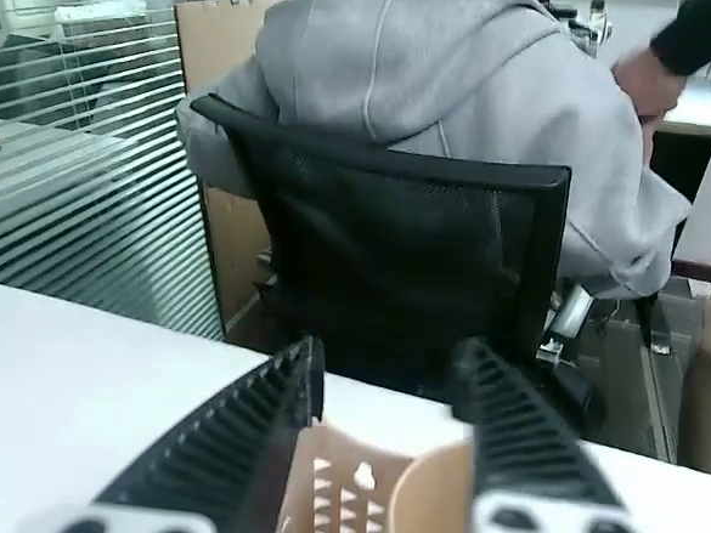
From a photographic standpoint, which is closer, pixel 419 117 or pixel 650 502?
pixel 650 502

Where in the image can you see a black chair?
(407, 259)

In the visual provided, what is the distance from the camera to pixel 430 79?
60.9 centimetres

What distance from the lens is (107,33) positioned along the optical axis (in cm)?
95.2

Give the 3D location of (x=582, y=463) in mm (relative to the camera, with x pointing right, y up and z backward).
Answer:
(36, -31, -87)

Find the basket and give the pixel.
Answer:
(336, 495)

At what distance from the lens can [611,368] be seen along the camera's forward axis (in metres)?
1.649

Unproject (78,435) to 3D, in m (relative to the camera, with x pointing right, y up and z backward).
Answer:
(-0.220, -0.134, -0.438)

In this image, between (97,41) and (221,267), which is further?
(221,267)

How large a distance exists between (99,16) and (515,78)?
0.727m

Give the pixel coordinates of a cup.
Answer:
[425,514]

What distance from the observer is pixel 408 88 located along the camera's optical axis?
2.017ft

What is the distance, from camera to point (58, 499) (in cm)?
39.3

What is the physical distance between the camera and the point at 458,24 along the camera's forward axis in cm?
59.2

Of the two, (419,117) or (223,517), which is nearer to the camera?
(223,517)

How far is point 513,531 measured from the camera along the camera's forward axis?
0.073 metres

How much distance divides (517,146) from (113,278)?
0.802m

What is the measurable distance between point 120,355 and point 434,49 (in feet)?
1.474

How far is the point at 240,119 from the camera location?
67.4cm

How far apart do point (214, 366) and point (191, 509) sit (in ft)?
1.448
